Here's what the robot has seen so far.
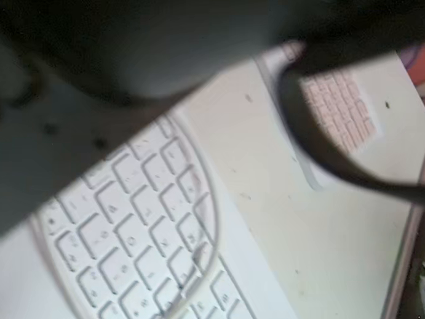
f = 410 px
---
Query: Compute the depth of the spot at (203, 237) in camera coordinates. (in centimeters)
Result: 22.6
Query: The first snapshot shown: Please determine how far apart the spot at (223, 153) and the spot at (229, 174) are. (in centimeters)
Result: 1.2
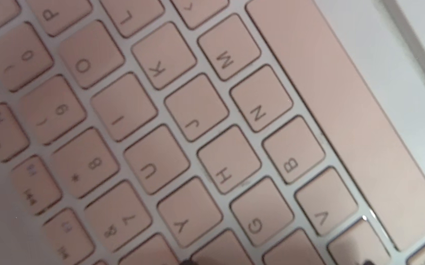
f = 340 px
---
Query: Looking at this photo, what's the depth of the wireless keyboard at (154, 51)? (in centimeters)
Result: 10.0
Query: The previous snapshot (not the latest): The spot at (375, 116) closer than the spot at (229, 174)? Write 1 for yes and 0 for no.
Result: 0
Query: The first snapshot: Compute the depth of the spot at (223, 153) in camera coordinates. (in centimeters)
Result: 26.5
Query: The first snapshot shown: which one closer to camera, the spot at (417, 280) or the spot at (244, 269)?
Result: spot at (244, 269)
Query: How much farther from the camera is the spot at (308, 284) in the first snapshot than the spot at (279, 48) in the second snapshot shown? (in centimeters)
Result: 19.8
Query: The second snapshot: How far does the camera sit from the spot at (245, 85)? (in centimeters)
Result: 9.7
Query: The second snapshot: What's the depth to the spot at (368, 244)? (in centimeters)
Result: 9.5
